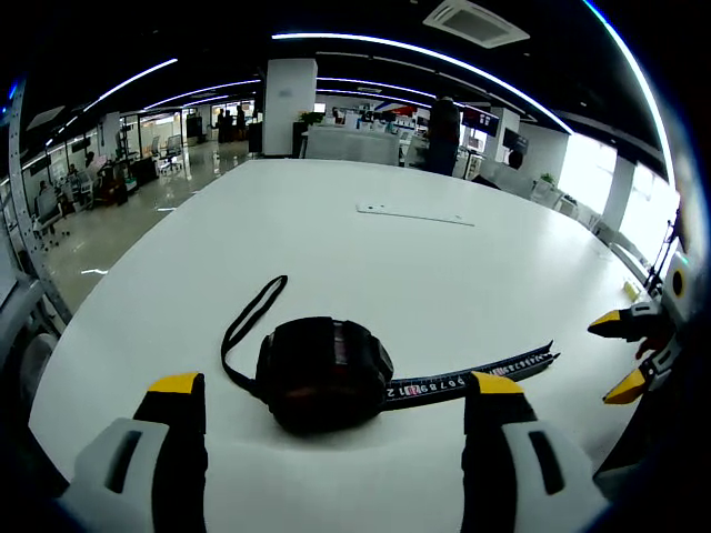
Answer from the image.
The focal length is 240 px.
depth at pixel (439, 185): 0.789 metres
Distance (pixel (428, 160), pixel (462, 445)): 3.047 metres
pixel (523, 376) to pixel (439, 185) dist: 0.758 metres
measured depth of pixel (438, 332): 0.239 metres
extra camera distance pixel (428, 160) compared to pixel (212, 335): 2.395 metres
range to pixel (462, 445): 0.137 metres
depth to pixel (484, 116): 2.666 metres
